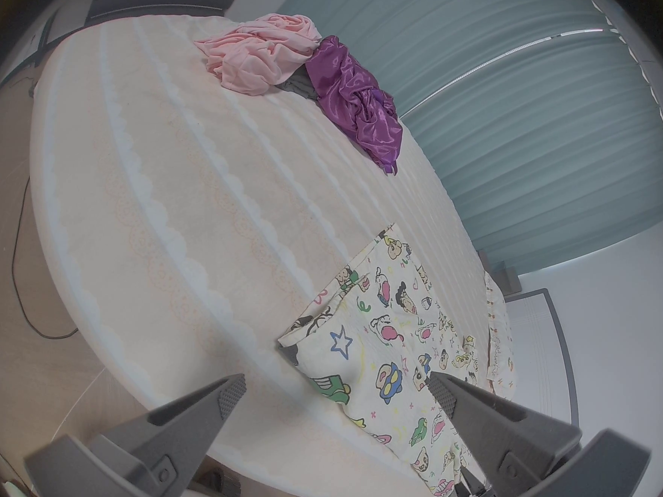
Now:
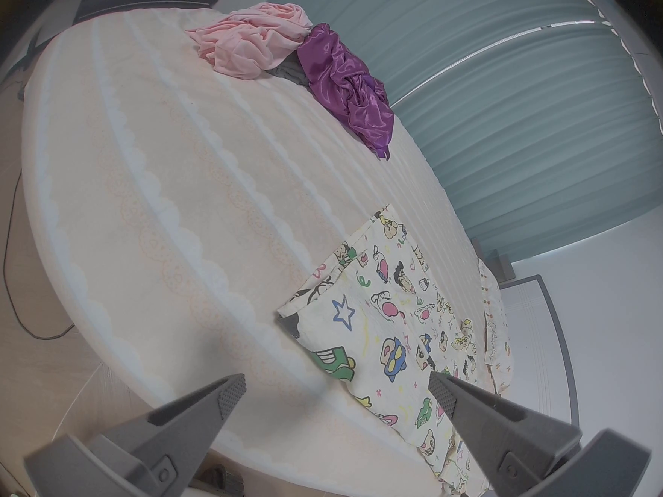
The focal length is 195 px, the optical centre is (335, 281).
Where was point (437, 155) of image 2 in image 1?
[443, 168]
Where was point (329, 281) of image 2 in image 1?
[328, 312]
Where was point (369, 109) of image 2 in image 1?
[377, 125]
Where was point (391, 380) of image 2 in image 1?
[386, 402]
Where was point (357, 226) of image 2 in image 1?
[361, 248]
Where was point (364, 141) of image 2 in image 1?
[372, 157]
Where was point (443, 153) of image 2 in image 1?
[449, 166]
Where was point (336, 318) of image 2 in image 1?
[333, 348]
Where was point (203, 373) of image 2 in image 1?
hidden
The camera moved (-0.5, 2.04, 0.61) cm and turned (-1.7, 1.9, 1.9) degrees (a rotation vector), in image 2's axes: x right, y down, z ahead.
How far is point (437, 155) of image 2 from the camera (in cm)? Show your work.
Match in image 1: (443, 168)
Lens distortion: too large to triangulate
Depth by eye: about 118.8 cm
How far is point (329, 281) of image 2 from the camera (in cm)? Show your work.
Match in image 1: (328, 312)
Lens distortion: small
Without the rotation = (328, 312) rotated by (1.7, -1.9, -1.9) degrees = (322, 306)
Shift in y = 306 - 281 = 25 px
Pixels from centre = 306 - 281 = 25 px
Depth = (focal length * move down - pixels from centre * move ahead) / shift = (195 * 2.04 - 25 * 0.61) / 25 = (397.8 - 15.25) / 25 = 382.55 / 25 = 15.3 cm
